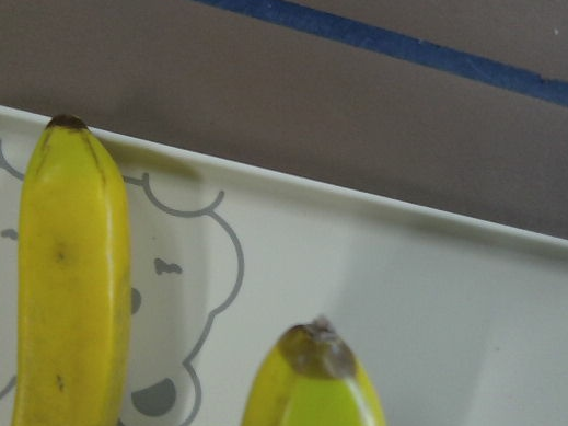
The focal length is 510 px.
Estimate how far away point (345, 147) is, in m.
0.199
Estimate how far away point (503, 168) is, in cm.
20.4
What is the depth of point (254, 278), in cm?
19.5
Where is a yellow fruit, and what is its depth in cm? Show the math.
Pixel: (73, 210)
Edges: (19, 279), (130, 285)
Span in pixels = √((130 − 19)² + (285 − 279)²) = 111 px
Actual span ≈ 3.3 cm
Distance = focal length × actual span / span in pixels = 510 × 3.3 / 111 = 15.2 cm
